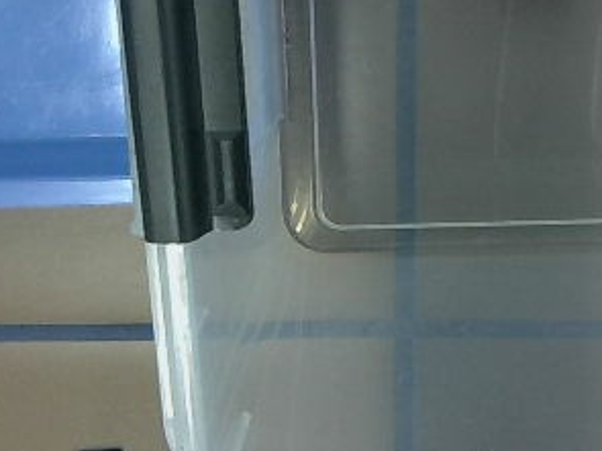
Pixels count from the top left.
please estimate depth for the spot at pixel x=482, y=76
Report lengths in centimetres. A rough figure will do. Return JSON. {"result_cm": 43}
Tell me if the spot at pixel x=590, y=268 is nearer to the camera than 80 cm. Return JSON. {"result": true}
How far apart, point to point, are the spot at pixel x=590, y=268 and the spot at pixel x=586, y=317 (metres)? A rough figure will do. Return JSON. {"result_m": 0.03}
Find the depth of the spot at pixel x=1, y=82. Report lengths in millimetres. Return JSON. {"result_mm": 447}
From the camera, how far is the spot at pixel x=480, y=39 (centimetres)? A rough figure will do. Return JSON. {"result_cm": 43}
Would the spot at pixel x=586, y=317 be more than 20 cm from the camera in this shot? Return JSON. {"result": true}
